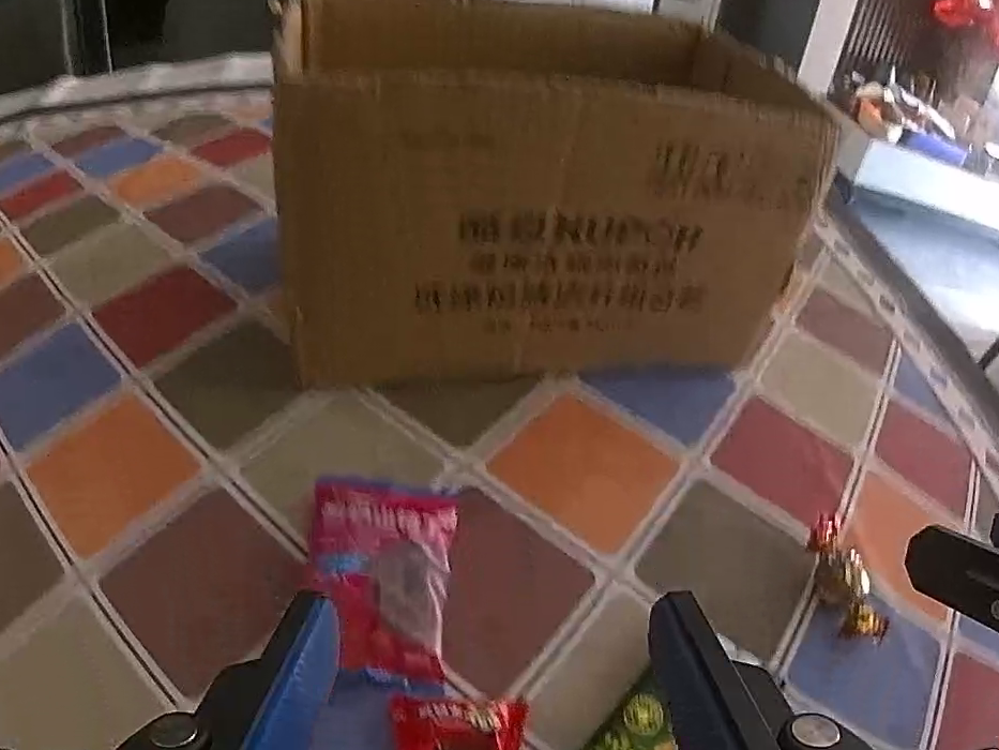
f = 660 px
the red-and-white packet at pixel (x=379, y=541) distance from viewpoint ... 232 millimetres
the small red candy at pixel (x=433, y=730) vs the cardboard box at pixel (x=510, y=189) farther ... the cardboard box
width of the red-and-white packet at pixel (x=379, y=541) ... 48 millimetres
